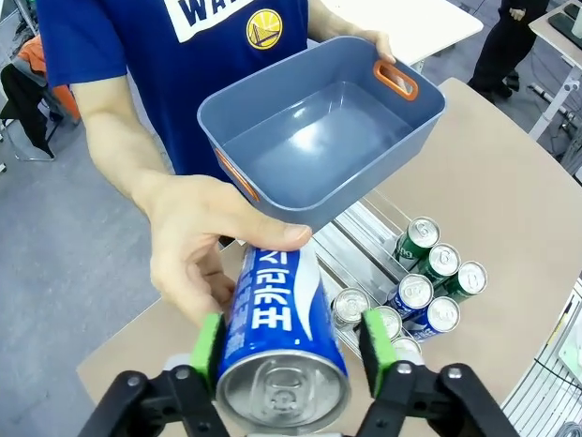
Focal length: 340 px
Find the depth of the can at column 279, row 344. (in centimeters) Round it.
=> 11
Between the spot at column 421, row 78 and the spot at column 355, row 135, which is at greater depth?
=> spot at column 355, row 135
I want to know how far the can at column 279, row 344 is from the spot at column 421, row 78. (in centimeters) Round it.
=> 42
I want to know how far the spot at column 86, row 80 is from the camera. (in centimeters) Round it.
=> 34
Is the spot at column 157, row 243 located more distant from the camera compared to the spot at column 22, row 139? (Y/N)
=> N
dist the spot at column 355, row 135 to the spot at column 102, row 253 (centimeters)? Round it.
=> 158
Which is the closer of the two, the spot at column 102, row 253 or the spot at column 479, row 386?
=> spot at column 479, row 386
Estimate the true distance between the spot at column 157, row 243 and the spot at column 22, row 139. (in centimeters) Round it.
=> 261
